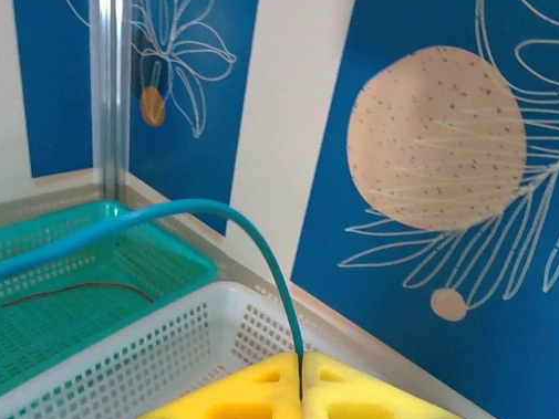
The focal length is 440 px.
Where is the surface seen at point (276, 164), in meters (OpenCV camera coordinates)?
(-0.004, -0.055, 0.530)

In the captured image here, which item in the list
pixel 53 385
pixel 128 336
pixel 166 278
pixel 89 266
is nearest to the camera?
pixel 53 385

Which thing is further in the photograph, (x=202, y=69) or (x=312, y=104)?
(x=202, y=69)

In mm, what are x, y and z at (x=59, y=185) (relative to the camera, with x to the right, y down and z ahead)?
(-359, -39, 720)

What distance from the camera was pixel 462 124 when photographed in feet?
1.227

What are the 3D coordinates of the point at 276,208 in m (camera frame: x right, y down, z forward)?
(-0.004, -0.001, 0.549)

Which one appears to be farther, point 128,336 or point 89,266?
point 89,266

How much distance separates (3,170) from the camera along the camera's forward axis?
647mm

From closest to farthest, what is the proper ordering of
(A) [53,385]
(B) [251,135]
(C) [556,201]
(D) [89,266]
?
(C) [556,201], (A) [53,385], (B) [251,135], (D) [89,266]

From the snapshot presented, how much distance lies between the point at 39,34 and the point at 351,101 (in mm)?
452

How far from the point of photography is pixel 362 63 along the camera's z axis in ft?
1.389

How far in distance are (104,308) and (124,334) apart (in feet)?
0.626

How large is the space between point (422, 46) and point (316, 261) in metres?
0.264

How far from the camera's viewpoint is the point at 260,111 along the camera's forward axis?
52.7 centimetres

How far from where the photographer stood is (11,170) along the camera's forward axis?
65.5cm

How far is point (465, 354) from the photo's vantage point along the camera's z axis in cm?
42.2

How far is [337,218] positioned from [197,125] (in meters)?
0.250

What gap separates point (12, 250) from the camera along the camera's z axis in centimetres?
60.2

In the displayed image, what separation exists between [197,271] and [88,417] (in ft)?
0.744

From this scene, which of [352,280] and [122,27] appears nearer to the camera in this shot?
[352,280]

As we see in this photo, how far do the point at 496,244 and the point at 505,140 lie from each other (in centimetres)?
9.2

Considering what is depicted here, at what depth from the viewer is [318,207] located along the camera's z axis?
1.650 feet

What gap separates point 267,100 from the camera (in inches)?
20.31
